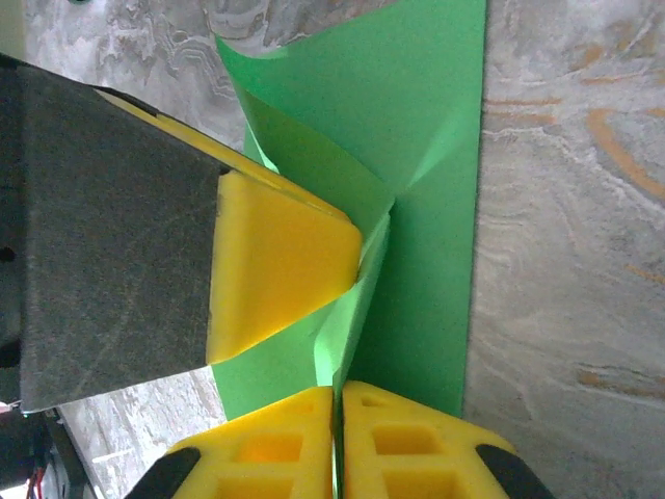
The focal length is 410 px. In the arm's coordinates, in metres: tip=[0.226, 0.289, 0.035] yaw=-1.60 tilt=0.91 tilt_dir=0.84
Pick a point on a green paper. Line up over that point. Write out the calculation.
Green paper: pixel (384, 87)
Where the gripper would land: (385, 389)
Offset right in the image ≈ 0.005 m
Offset up in the image ≈ 0.080 m
Image right, in the arm's axes = (cos(yaw), sin(yaw)) = (cos(-1.60), sin(-1.60)) = (-0.029, -1.000)
Image up, in the arm's axes = (-sin(yaw), cos(yaw)) = (1.000, -0.029)
Move = offset right * image right + offset up * image up = 0.005 * (-0.029, -1.000) + 0.080 * (1.000, -0.029) = (0.080, -0.007) m
Goal = tip + move = (0.226, 0.289) + (0.080, -0.007) = (0.306, 0.282) m
Distance to move = sqrt(0.080^2 + (-0.007)^2) = 0.080 m
Lined up before moving (within 0.02 m)? 0.080 >= 0.02, so no
